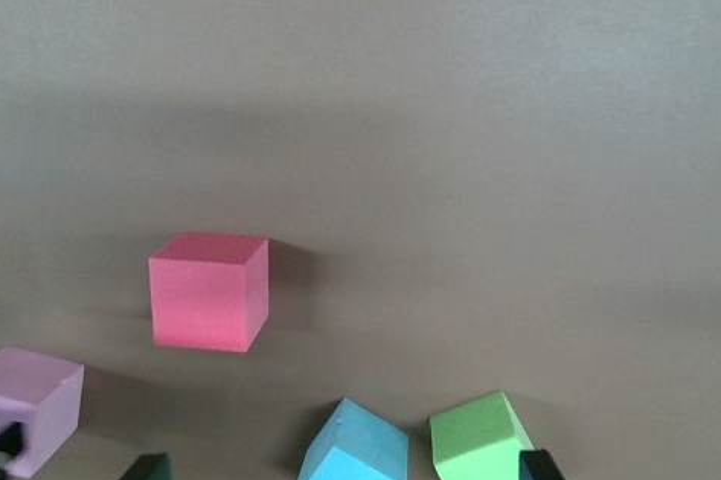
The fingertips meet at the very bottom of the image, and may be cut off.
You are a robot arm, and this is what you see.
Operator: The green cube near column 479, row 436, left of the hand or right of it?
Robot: right
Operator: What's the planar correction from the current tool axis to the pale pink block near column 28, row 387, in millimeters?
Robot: 234 mm left / 66 mm down
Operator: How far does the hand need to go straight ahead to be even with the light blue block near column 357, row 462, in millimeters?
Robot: 214 mm
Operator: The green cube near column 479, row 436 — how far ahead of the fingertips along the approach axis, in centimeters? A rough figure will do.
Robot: 22 cm
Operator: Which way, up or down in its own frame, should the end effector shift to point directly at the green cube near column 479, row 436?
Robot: down
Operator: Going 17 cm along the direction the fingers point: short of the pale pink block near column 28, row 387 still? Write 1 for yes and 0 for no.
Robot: 1
